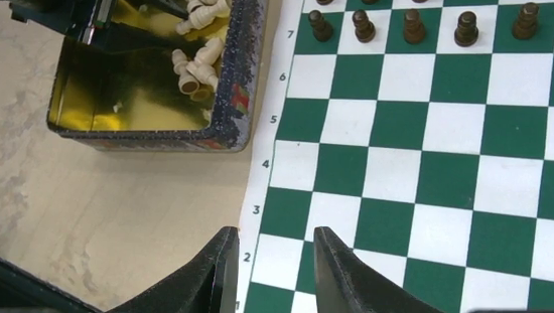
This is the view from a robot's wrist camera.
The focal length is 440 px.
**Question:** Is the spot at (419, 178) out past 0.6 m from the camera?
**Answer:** no

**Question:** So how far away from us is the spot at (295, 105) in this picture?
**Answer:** about 0.350 m

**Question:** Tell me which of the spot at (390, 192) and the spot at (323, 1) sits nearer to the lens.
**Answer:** the spot at (390, 192)

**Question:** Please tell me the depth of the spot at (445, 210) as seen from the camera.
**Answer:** about 0.287 m

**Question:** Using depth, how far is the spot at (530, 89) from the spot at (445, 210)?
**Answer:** about 0.097 m

